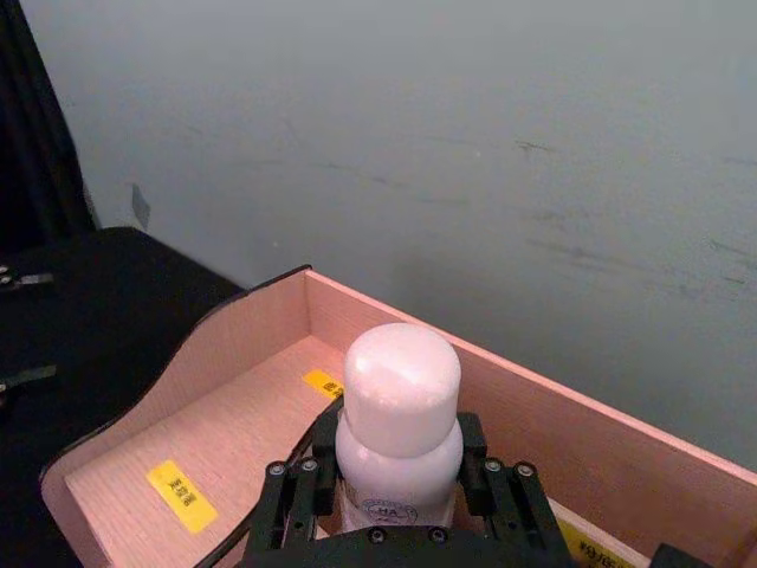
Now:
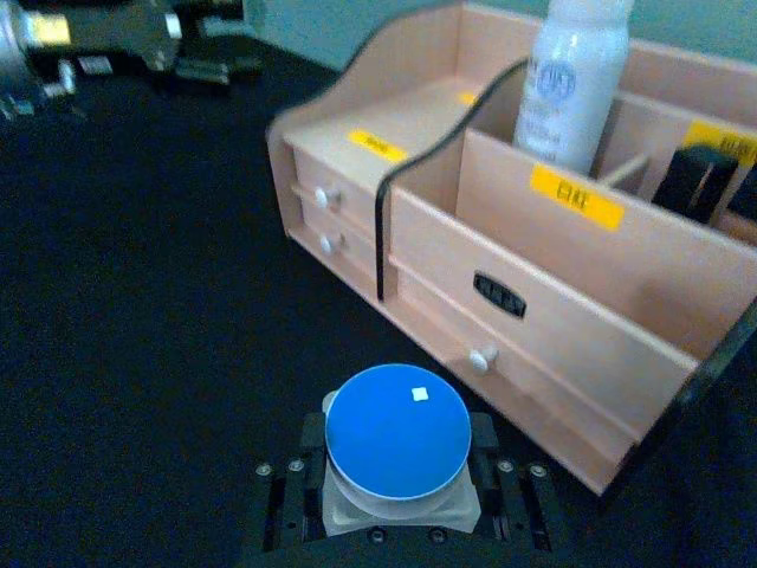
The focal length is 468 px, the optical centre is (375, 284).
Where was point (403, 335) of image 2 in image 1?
out of view
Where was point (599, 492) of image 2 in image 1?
out of view
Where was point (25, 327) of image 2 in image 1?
out of view
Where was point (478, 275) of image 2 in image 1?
out of view
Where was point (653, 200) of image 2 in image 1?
out of view
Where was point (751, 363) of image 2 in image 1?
out of view
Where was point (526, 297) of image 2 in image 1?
out of view
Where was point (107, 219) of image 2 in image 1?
out of view
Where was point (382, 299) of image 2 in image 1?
out of view
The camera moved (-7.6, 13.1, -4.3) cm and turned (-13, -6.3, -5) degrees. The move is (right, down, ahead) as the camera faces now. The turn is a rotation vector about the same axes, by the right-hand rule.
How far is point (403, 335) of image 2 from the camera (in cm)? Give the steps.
In image 1: out of view, so can't triangulate
Depth by eye ≈ 29.3 cm
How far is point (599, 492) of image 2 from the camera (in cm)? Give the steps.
In image 1: out of view, so can't triangulate
Depth by eye ≈ 21.1 cm
